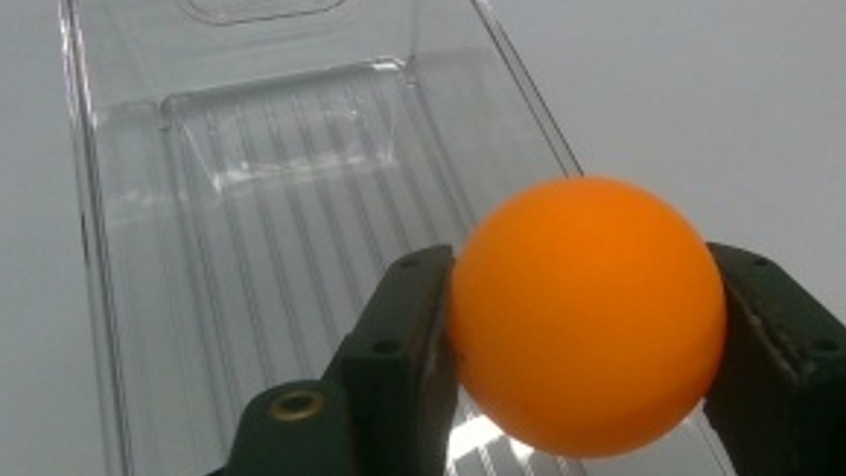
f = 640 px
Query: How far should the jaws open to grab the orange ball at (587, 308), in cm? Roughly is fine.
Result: 4 cm
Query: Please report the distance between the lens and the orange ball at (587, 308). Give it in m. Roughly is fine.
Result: 0.07 m
